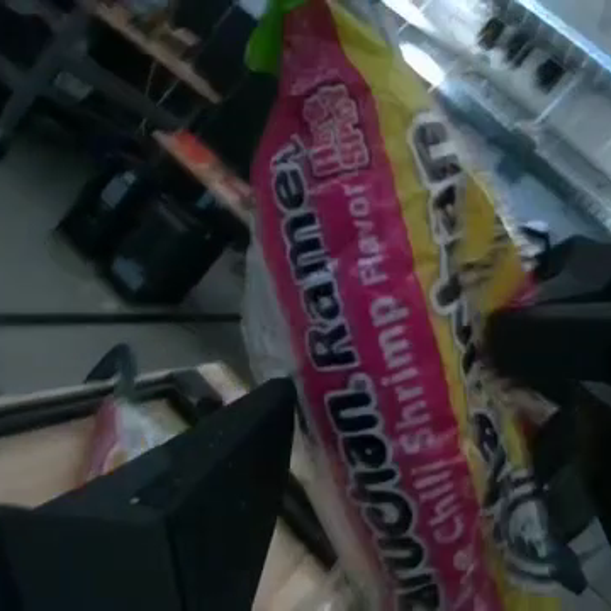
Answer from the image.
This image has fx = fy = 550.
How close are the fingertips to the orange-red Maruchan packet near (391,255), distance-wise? Looks like 0.032 m.
